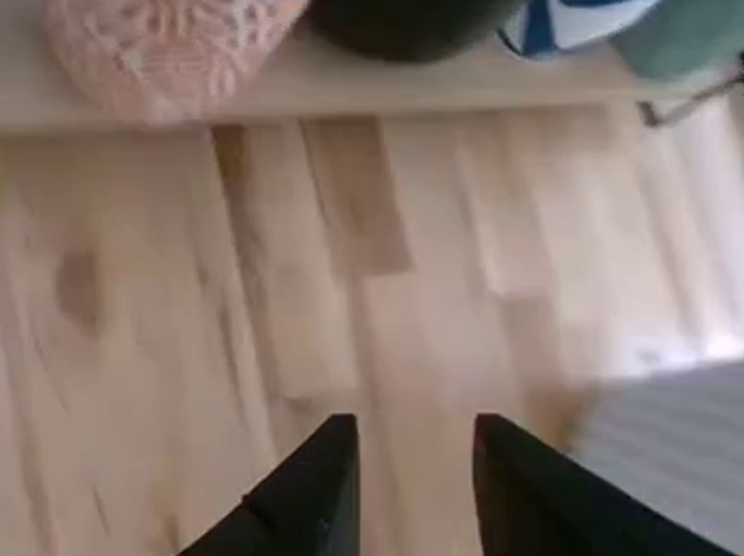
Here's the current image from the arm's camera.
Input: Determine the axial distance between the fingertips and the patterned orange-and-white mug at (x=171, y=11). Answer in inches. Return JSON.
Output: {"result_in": 3.9}
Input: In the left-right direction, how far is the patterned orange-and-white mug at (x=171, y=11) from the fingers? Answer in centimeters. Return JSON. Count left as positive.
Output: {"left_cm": 6.0}
